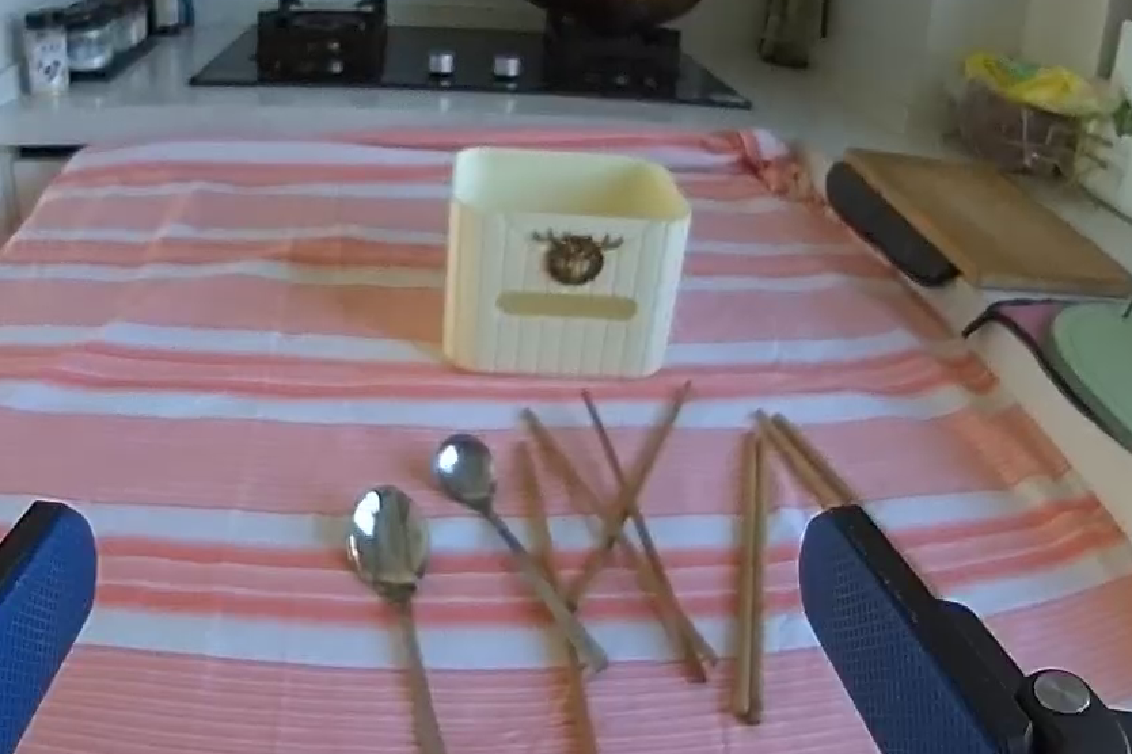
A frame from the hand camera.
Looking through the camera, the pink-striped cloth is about 59 cm away.
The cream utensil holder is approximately 16 cm in width.
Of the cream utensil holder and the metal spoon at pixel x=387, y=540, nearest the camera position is the metal spoon.
